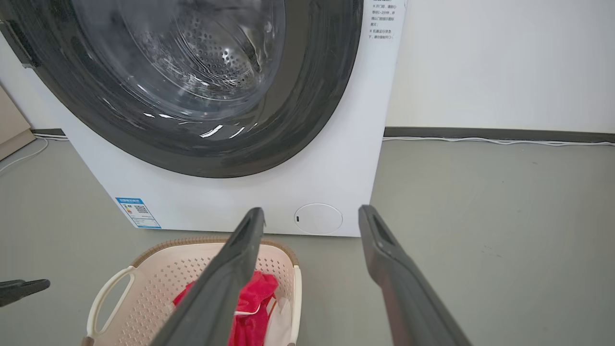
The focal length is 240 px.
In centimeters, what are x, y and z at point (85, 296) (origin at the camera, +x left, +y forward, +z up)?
(50.8, 52.2, -23.7)

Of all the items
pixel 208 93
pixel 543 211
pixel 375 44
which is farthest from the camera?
pixel 543 211

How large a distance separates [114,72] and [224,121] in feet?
0.628

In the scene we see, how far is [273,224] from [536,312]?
0.577m

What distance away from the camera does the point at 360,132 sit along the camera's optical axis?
0.425 meters

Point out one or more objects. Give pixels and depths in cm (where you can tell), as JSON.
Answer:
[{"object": "basket", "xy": [168, 279], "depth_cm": 47.9}, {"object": "white cable", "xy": [480, 139]}]

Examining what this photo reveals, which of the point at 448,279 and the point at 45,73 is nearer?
the point at 45,73

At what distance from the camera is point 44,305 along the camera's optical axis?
507mm

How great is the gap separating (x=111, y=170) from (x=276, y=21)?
464 millimetres

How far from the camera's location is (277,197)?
53.6 cm

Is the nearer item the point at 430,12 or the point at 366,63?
the point at 366,63

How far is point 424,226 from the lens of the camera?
0.613m

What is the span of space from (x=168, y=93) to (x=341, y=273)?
0.492 meters

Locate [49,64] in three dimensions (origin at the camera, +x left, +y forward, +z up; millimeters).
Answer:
(394, 337, 197)

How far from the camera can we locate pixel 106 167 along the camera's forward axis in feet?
1.647

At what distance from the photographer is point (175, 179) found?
51.0cm

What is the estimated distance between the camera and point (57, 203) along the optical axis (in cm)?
77.9

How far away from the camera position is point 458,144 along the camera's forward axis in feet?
2.956
